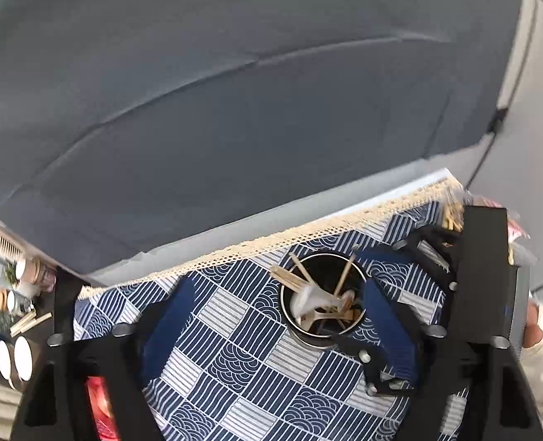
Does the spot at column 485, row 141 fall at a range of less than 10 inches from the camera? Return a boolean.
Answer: False
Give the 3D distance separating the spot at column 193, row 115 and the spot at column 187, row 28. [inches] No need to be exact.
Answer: 5 inches
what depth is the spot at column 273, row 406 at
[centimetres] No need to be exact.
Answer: 34 centimetres
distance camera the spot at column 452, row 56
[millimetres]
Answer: 289 millimetres
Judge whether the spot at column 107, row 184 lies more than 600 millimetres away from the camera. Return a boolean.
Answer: False
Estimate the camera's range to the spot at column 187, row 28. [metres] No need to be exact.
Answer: 0.20 metres
